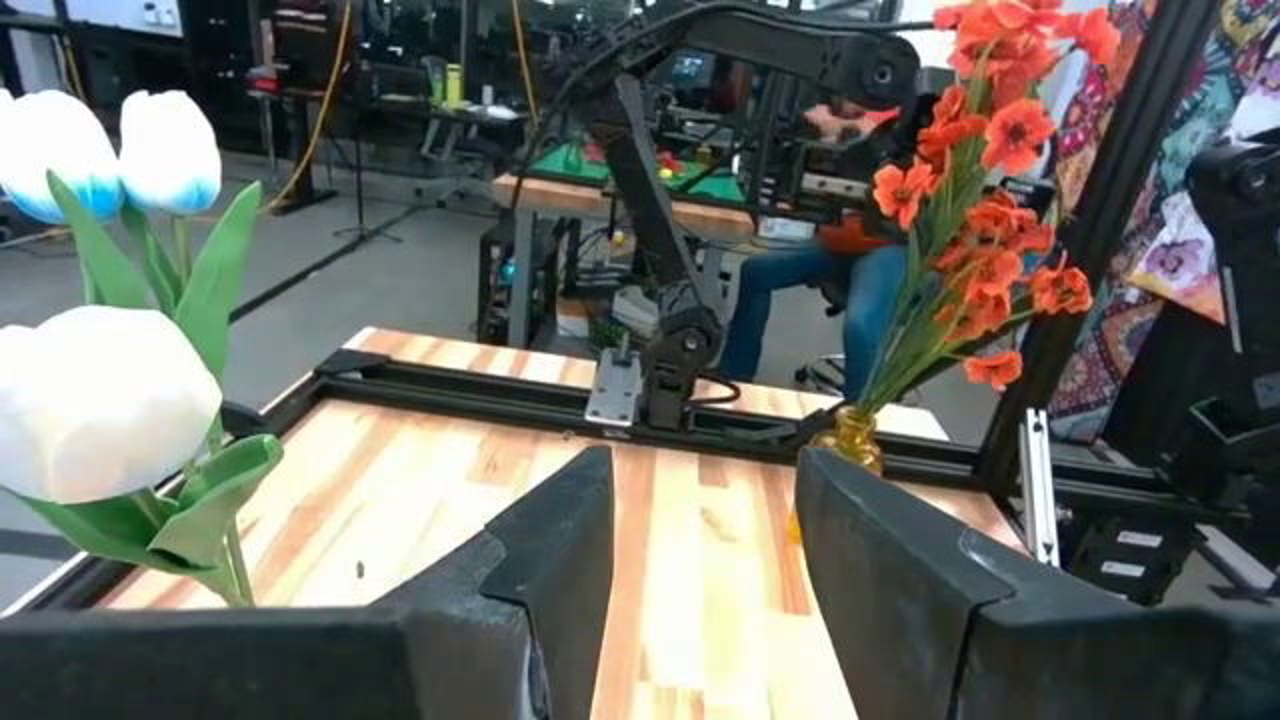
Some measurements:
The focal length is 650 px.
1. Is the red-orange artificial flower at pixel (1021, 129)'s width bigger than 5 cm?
no
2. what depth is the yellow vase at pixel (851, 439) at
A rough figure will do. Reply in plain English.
Looking through the camera, the yellow vase at pixel (851, 439) is about 54 cm away.
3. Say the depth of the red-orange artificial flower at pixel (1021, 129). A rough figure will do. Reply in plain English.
From the look of it, the red-orange artificial flower at pixel (1021, 129) is 39 cm from the camera.
